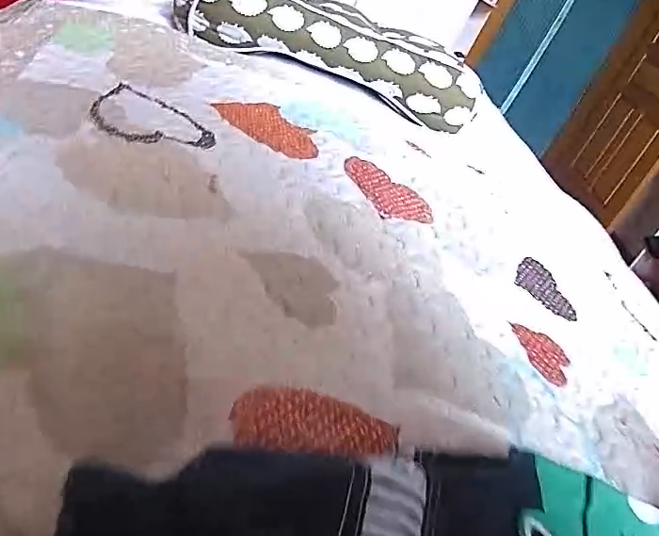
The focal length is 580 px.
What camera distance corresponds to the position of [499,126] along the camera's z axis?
3.458 ft

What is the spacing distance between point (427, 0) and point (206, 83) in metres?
1.834

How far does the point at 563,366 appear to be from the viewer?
419mm

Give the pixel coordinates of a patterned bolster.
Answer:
(329, 39)

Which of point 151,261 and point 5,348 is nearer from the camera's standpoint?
point 5,348

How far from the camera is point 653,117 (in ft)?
8.075

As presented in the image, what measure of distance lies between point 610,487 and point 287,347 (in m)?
0.220

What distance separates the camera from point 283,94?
1.935ft

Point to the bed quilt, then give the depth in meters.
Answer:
(137, 302), 0.266 meters

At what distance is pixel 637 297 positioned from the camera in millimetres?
634

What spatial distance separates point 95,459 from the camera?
0.192 m

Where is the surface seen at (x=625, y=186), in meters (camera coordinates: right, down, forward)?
(1.435, -0.466, 2.546)

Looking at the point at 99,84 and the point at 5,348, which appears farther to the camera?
the point at 99,84

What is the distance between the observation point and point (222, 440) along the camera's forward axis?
225mm

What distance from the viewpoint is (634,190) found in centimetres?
247.1

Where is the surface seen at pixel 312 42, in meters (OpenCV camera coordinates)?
(-0.012, -0.285, 0.692)

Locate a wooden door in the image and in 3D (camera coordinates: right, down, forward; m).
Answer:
[658,57], at (1.725, -1.183, 2.542)

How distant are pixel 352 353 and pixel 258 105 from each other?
12.67 inches

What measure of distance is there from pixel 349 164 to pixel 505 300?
17.3 cm

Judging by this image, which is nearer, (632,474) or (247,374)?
(247,374)
